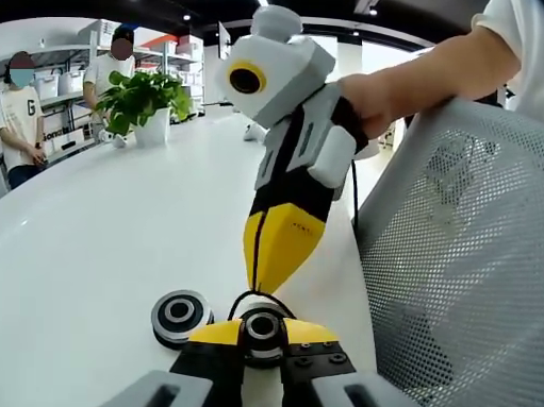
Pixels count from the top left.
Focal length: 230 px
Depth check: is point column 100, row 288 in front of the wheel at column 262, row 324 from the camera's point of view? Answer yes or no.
no
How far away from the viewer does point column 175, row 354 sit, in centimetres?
11.2 cm
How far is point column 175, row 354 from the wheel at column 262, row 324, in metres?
0.063 m
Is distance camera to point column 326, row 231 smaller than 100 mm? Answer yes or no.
no
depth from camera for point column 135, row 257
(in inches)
7.7 in
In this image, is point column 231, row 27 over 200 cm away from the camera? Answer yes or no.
yes
